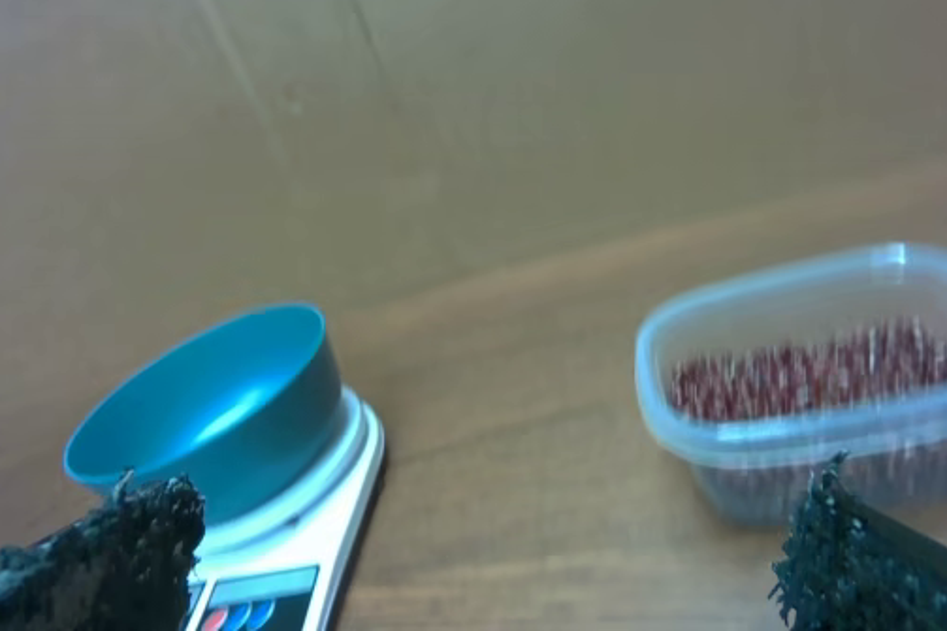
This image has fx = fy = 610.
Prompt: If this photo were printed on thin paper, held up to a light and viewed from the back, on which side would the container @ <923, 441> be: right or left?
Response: left

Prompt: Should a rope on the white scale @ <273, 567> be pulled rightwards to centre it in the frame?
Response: yes

